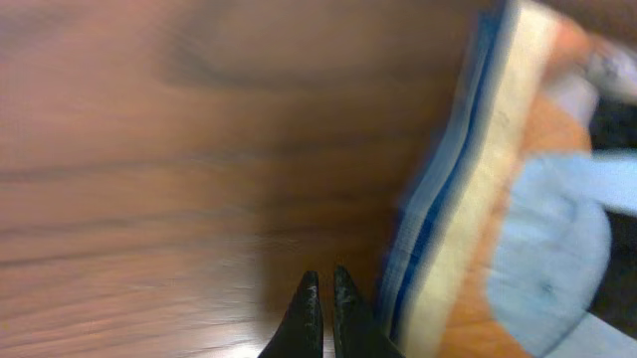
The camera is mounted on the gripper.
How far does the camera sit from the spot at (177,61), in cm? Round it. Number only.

11

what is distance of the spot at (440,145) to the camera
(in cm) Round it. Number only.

11

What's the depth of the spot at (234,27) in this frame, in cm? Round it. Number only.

11

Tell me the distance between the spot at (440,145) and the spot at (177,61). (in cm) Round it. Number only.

9

